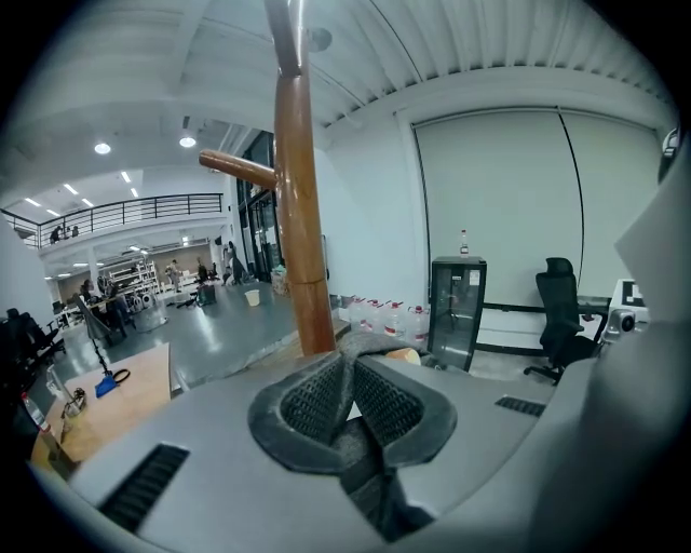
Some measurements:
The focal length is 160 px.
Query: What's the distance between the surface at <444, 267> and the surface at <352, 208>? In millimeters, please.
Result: Approx. 1422mm.
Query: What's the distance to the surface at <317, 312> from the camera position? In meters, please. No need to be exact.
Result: Approx. 0.12m.
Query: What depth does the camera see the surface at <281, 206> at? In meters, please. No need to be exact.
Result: Approx. 0.11m.
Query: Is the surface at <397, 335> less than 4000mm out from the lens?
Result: Yep.
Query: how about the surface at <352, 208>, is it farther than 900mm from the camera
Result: Yep.
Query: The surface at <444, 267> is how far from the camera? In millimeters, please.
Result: Approx. 1084mm.
